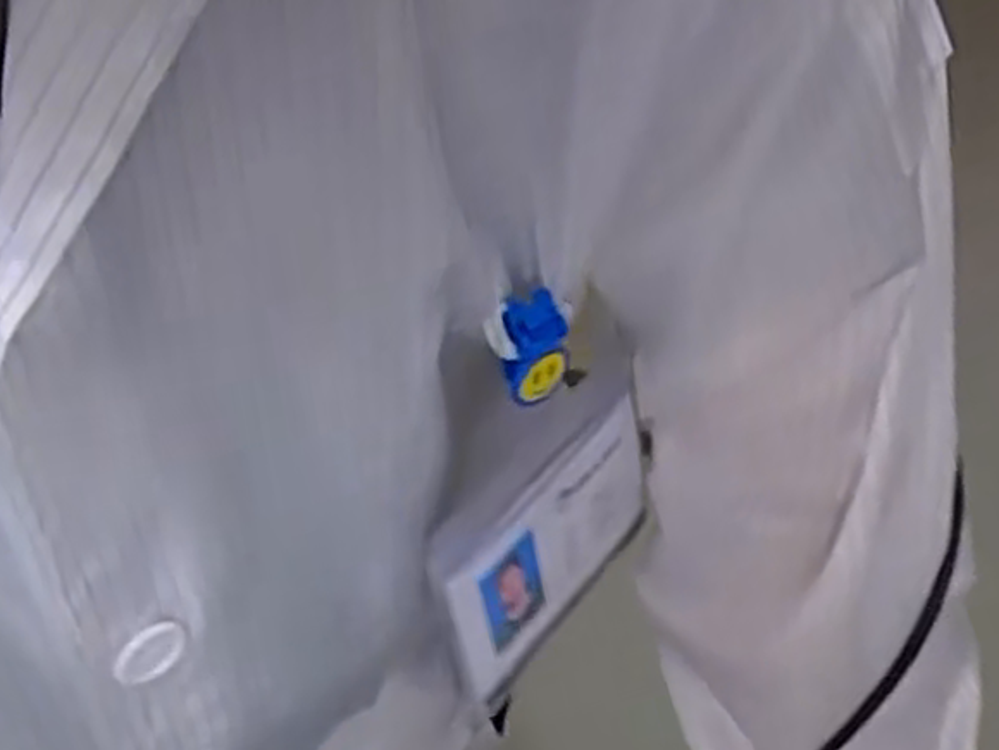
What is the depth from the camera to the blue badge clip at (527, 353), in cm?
32.1
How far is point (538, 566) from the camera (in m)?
0.369
